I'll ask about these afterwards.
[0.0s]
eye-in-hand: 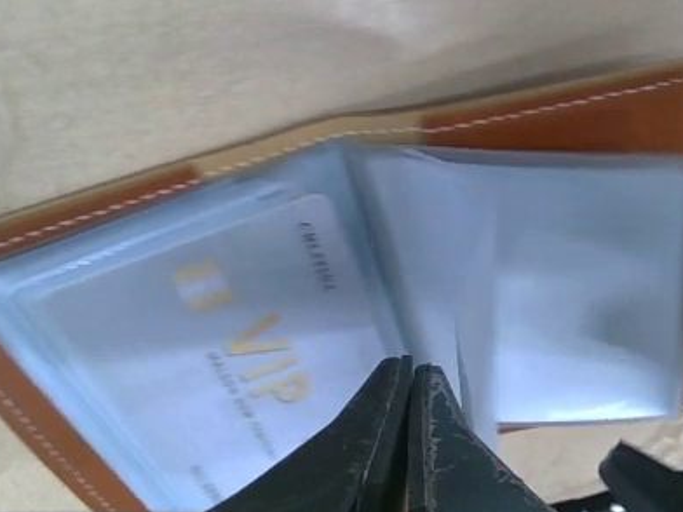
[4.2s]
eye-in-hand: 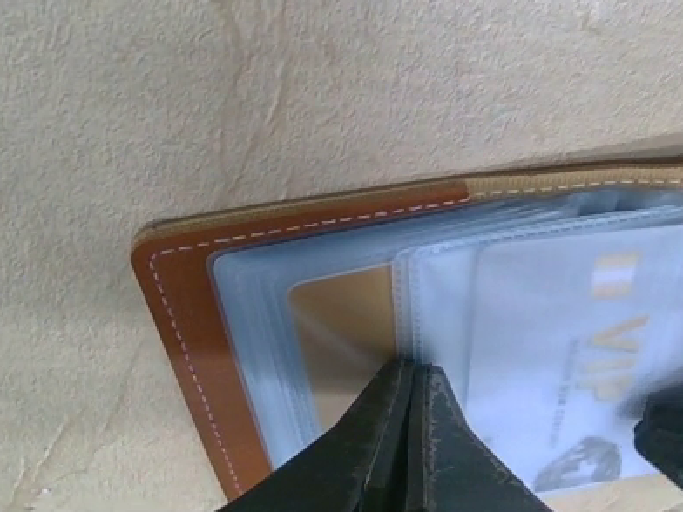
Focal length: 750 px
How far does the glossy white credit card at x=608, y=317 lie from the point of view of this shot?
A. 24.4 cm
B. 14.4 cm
B.
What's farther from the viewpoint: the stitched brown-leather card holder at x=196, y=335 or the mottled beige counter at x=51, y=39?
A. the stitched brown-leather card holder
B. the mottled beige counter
A.
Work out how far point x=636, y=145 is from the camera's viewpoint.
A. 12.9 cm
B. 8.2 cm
A.
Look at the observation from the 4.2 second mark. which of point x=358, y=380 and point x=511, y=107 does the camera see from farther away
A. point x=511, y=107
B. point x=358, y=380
B.
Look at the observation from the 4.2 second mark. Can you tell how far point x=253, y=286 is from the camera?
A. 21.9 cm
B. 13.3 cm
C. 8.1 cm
B.
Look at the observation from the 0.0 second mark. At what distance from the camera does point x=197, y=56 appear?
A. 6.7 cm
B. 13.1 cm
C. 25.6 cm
B.
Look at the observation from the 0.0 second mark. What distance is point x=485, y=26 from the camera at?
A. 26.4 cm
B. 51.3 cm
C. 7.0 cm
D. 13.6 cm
D.
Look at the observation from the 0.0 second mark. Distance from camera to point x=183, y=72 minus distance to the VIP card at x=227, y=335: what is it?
-2.6 cm
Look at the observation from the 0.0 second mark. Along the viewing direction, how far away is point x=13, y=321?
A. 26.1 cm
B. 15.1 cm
B.
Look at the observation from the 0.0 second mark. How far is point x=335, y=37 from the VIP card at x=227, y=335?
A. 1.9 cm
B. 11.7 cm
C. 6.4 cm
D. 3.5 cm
C.
